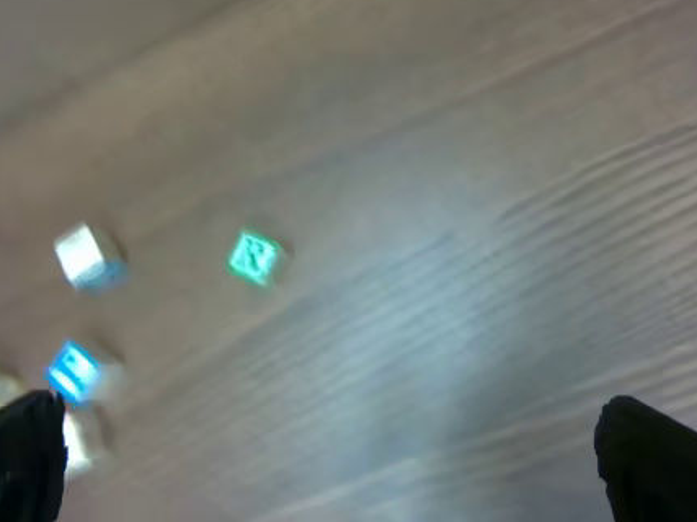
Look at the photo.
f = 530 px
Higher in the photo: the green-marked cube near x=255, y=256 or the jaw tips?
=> The green-marked cube near x=255, y=256.
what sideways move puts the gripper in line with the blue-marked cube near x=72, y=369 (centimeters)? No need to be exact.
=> 18 to the left
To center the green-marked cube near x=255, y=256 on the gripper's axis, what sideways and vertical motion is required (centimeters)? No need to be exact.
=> 6 to the left; 9 down
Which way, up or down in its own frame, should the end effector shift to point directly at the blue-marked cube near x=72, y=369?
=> down
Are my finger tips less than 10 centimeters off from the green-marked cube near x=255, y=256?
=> No.
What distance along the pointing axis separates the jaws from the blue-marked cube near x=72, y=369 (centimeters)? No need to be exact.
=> 20
